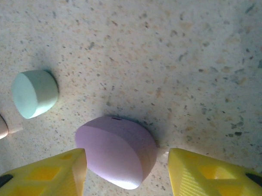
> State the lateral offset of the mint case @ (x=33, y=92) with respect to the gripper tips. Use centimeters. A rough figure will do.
8 cm to the left
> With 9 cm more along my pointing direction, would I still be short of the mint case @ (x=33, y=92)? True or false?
False
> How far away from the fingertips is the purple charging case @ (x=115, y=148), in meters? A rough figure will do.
About 0.01 m
